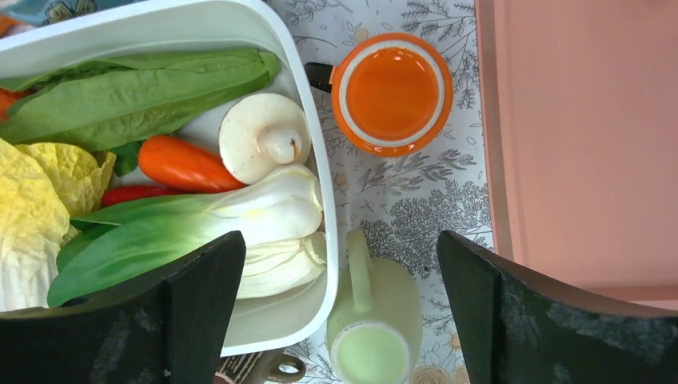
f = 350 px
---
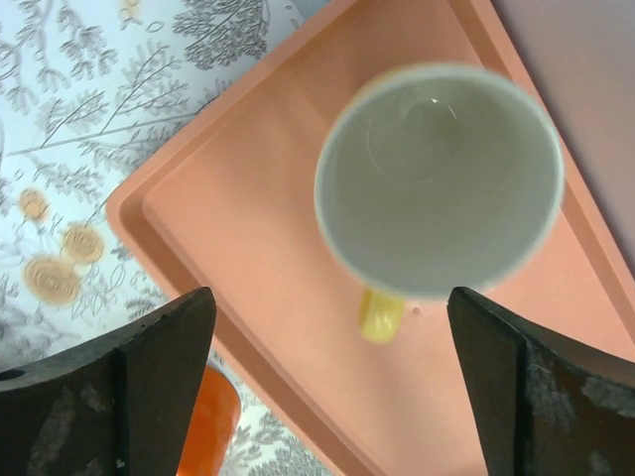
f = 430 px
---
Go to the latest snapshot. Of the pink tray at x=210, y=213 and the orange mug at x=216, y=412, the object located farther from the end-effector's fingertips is the orange mug.
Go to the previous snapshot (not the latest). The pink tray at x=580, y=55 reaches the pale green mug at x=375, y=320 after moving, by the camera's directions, 16.9 centimetres to the left, 19.8 centimetres down and 3.8 centimetres back.
